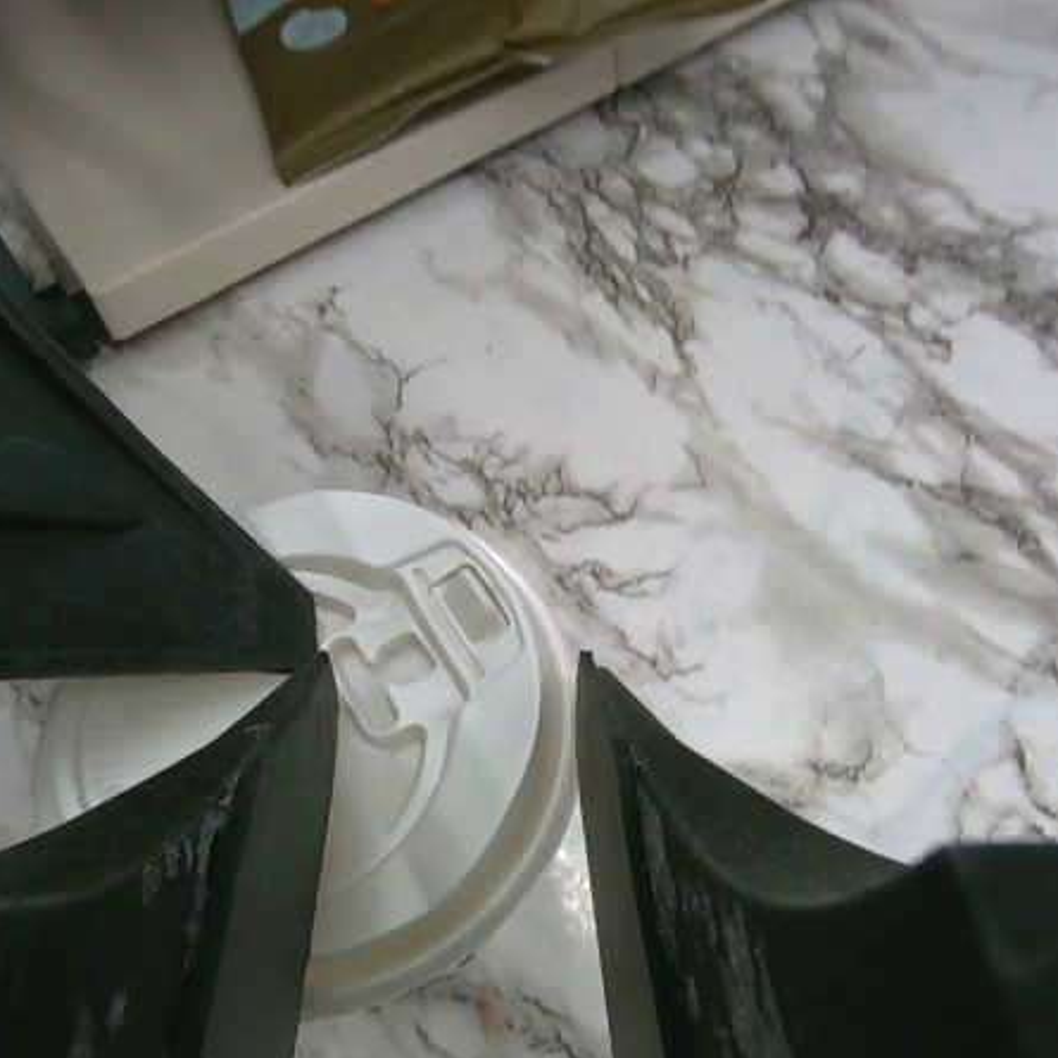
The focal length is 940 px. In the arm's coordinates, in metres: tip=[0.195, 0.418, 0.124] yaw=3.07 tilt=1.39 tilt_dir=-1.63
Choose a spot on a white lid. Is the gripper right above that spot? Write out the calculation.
White lid: at (450, 662)
Where the gripper would land: (453, 696)
Error right in the picture ~ 0.000 m
Error up in the picture ~ 0.005 m
Picture right, in the arm's axes = (cos(yaw), sin(yaw)) = (cos(3.07), sin(3.07)) = (-0.997, 0.072)
Picture up, in the arm's axes = (-sin(yaw), cos(yaw)) = (-0.072, -0.997)
Move = error right * picture right + error up * picture up = 0.000 * (-0.997, 0.072) + 0.005 * (-0.072, -0.997) = (0.000, -0.005) m
Goal = tip + move = (0.195, 0.418) + (0.000, -0.005) = (0.195, 0.413) m
Distance to move = sqrt(0.000**2 + (-0.005)**2) = 0.005 m
Lined up (within 0.02 m)? 0.005 < 0.02, so yes
